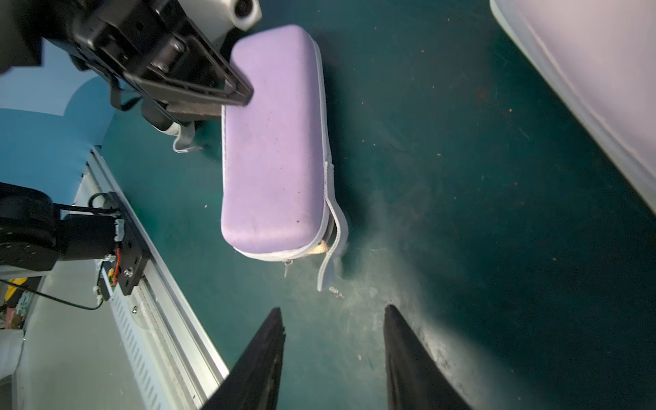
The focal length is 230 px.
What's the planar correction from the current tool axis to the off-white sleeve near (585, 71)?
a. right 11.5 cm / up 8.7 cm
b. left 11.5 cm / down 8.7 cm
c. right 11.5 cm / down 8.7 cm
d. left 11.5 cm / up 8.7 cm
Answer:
a. right 11.5 cm / up 8.7 cm
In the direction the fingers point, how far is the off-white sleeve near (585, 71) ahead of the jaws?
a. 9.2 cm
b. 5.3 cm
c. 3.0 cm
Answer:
b. 5.3 cm
